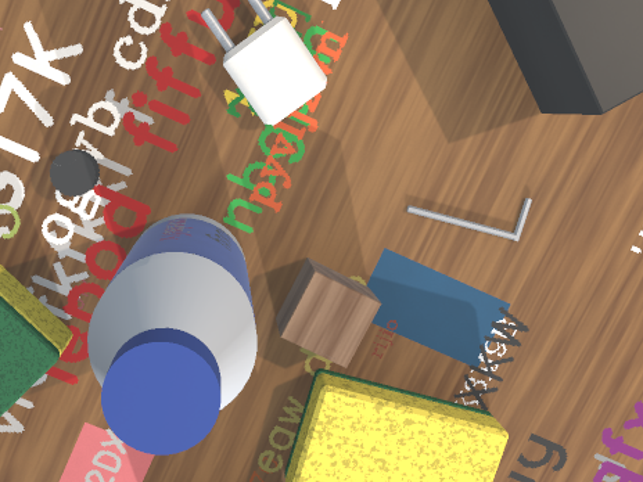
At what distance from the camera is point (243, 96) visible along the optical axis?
1.138ft

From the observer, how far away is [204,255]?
0.264m

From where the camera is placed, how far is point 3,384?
319mm

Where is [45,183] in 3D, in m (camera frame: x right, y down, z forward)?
(-0.119, -0.025, 0.343)

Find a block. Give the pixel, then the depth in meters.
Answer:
(327,313), 0.335 meters

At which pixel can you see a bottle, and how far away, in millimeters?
[175,334], 206 millimeters

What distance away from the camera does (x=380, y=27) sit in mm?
349

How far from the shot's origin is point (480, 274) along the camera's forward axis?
37.2 cm

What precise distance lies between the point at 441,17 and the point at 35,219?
19.3 cm

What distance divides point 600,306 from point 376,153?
0.412ft

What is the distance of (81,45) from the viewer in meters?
0.335

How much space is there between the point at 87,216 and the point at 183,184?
0.044 m

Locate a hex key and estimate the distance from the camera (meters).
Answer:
(477, 226), 0.366 meters

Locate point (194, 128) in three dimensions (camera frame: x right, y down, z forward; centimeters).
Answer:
(-5.4, -4.8, 34.7)

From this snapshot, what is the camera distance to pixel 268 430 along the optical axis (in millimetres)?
373

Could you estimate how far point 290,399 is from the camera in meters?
0.372

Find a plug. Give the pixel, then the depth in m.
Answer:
(269, 63), 0.330 m

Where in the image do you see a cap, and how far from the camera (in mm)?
(74,172), 331 mm
